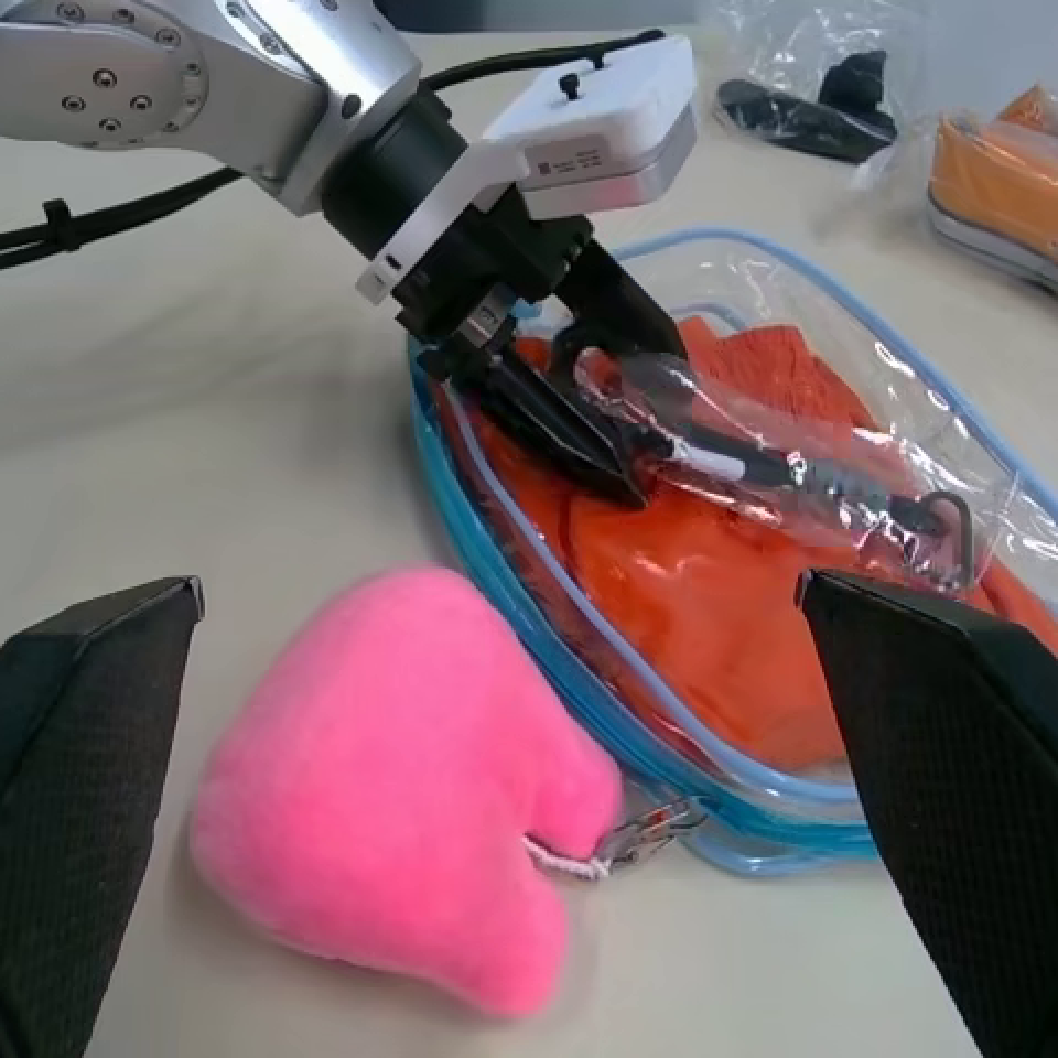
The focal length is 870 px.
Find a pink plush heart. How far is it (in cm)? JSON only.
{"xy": [380, 783], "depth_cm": 17.5}
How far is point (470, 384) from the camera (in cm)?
27.1
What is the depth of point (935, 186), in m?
0.55
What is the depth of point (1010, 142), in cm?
52.7
